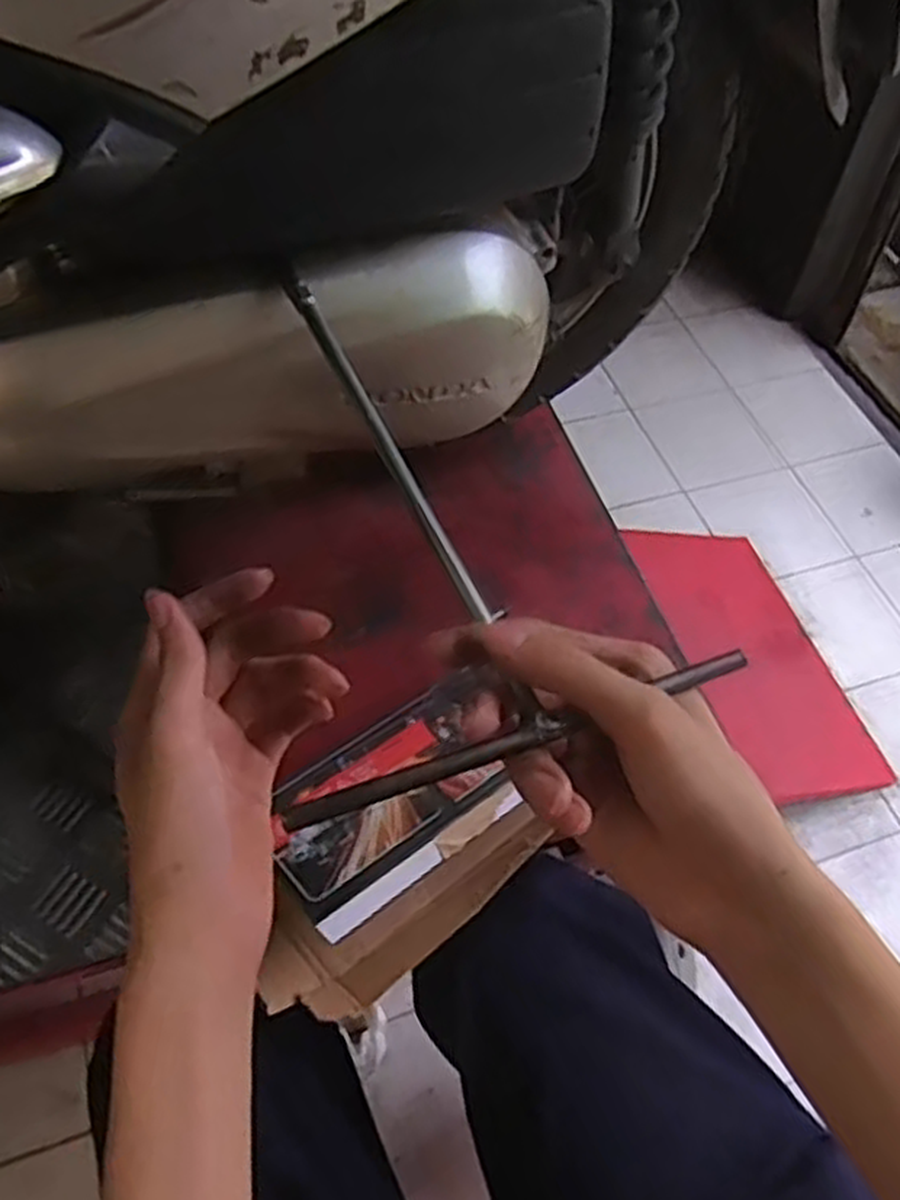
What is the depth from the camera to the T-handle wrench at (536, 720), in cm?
35.8
